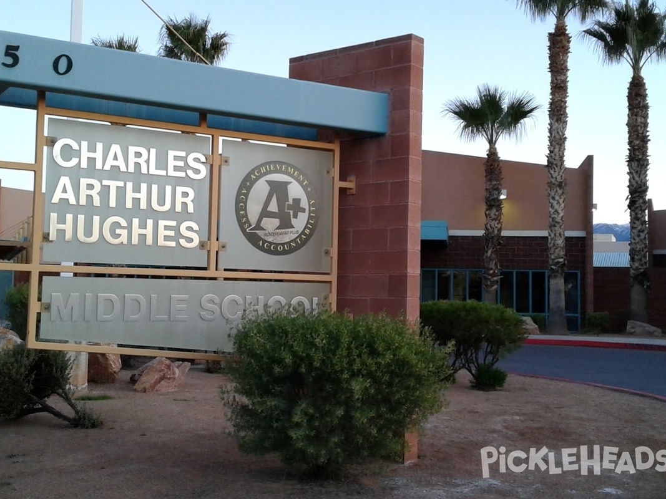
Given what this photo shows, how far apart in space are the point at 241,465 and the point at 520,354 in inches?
572

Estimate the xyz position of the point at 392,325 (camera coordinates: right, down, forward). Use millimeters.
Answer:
(440, 561, 5998)

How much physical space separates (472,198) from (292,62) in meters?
25.3

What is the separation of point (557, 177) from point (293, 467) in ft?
74.5

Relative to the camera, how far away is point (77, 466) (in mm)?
6804

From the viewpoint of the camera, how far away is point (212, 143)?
7.10m

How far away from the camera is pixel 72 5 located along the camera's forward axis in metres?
10.2

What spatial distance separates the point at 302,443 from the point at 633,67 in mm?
25148

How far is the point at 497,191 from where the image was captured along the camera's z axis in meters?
29.4

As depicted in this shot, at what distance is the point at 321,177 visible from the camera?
7550 millimetres

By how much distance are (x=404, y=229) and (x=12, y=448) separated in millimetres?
4168

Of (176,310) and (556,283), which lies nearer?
(176,310)

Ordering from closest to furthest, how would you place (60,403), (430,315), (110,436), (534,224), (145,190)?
(145,190)
(110,436)
(60,403)
(430,315)
(534,224)

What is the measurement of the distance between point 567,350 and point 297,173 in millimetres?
16583

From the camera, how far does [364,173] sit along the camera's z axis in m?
7.64

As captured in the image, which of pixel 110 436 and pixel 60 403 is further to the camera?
pixel 60 403

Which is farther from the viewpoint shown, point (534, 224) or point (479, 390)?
point (534, 224)

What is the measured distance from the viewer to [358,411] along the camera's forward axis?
18.6ft

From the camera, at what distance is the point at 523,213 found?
108ft

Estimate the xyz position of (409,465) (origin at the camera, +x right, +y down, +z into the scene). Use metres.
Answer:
(0.67, 1.88, 7.12)

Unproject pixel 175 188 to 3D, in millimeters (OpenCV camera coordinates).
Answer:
(-1344, -524, 6948)

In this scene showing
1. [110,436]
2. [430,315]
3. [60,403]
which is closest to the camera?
[110,436]

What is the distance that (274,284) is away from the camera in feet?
23.9
